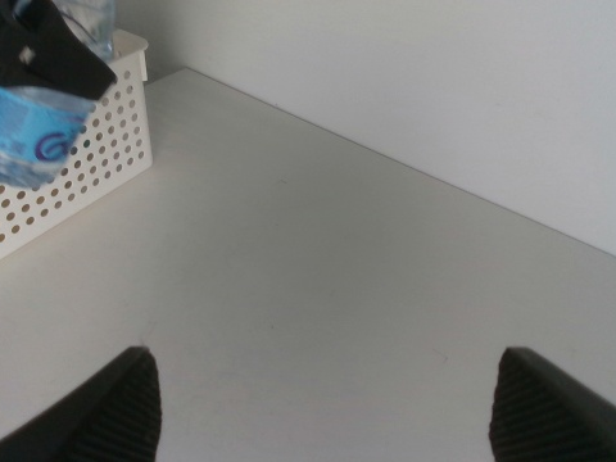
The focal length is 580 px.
Which is nearest the camera out of the point at 340,430 and the point at 493,205? Return JSON. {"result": "point at 340,430"}
Are the camera and the point at 415,171 separated by more than 30 centimeters? Return JSON. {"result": true}
Is the point at 475,105 in excess of 30 centimeters from the lens? Return JSON. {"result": true}
how far away is the point at 313,62 from the camera in this shot
In centimetres, please. Return JSON. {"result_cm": 69.7}
What's the spatial distance between the point at 340,430 and the point at 415,171, in centimetres? Return JSON. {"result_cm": 34.9}
